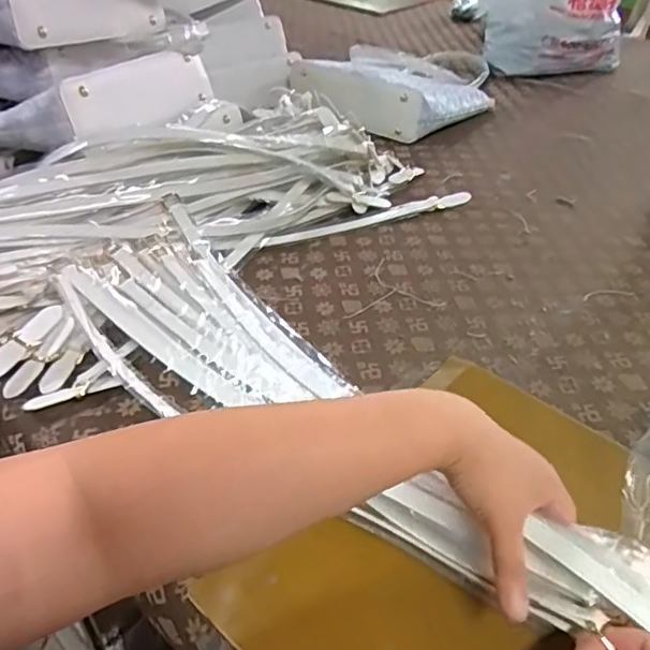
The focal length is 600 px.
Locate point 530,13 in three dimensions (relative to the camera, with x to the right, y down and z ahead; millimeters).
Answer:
(440, -667, 1291)

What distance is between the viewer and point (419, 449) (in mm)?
339

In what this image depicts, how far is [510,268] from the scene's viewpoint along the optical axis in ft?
2.417

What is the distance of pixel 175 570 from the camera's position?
1.054 ft

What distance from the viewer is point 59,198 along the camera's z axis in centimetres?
67.4

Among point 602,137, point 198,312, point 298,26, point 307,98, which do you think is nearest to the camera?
point 198,312

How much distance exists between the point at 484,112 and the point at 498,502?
3.137 ft

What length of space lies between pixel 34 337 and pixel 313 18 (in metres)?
1.571

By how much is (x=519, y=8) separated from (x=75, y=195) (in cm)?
111.0

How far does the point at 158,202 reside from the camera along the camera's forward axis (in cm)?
70.8

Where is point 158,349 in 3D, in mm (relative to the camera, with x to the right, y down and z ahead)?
(-160, 23, 577)

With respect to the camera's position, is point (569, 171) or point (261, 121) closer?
point (261, 121)

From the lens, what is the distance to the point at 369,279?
0.707 m

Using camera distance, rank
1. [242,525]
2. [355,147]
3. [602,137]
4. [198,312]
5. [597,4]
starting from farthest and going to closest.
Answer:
[597,4] → [602,137] → [355,147] → [198,312] → [242,525]

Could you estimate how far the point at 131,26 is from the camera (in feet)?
2.728

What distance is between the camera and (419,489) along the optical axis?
43.1 cm

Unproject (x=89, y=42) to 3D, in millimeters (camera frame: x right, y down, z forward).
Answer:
(-306, -367, 783)

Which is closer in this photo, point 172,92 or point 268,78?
point 172,92

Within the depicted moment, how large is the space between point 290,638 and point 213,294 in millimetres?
358

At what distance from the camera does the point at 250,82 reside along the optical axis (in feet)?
3.694

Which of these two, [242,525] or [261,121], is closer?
[242,525]

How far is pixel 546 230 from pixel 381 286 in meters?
0.277

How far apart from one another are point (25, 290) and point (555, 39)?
1205mm
